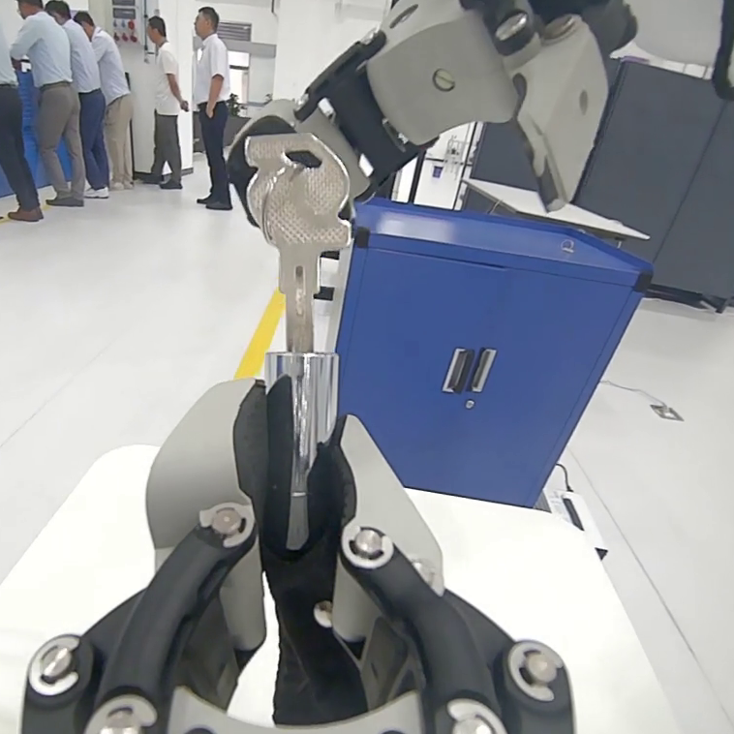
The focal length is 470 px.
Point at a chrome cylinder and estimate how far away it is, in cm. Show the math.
Location: (315, 374)
Edges: (297, 548), (301, 353)
Size in the image = √((301 − 297)² + (548 − 353)²) = 195 px
Physical size ≈ 4.6 cm
Distance from the camera = focal length × physical size ÷ size in the image = 470 × 4.6 ÷ 195 = 11.1 cm
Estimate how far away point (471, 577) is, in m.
0.476
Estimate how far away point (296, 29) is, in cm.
541.2
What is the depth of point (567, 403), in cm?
109.4
